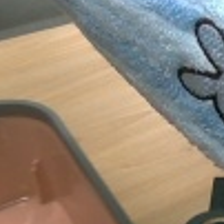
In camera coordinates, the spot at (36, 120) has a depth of 33.9 centimeters.
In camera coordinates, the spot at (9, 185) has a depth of 37.7 centimeters.
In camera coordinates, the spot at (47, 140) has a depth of 34.1 centimeters.
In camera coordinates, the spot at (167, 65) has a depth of 13.0 centimeters.
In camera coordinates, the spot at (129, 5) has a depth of 12.9 centimeters.
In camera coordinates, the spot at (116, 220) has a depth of 26.3 centimeters.
